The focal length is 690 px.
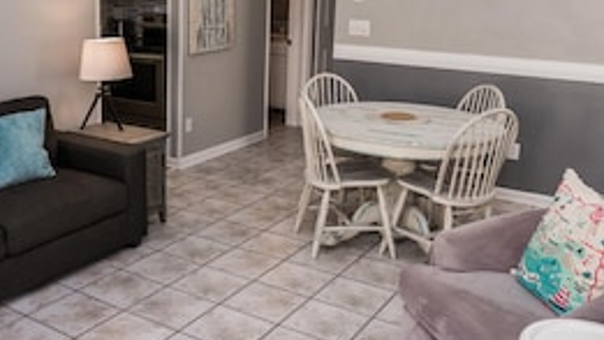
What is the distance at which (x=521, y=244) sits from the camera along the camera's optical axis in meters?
2.93

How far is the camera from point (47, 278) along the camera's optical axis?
3383 millimetres

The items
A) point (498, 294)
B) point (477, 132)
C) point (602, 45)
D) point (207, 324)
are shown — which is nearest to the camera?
point (498, 294)

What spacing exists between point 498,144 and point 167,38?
9.10 feet

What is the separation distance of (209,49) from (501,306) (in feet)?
12.4

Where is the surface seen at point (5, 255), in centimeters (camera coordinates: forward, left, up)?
(310, 138, -40)

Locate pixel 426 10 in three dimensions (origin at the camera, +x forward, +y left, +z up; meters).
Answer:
(5.30, -0.91, 1.20)

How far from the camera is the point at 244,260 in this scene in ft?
13.0

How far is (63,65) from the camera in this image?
14.4 ft

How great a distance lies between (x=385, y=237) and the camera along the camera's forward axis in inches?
163

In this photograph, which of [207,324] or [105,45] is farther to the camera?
[105,45]

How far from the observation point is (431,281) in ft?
8.91

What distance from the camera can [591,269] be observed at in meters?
2.56

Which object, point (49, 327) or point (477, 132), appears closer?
point (49, 327)

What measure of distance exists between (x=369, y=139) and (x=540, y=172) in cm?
191

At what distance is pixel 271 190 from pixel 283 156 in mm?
1049

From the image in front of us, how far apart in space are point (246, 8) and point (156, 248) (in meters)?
2.92

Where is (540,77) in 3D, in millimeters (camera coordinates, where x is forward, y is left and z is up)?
(5088, -1606, 659)

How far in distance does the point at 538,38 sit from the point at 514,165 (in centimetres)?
92

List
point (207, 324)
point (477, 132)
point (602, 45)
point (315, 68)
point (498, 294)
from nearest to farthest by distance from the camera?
point (498, 294) < point (207, 324) < point (477, 132) < point (602, 45) < point (315, 68)

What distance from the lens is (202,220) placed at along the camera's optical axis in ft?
14.9

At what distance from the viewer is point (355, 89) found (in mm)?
5699

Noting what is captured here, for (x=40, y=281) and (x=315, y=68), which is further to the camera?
(x=315, y=68)
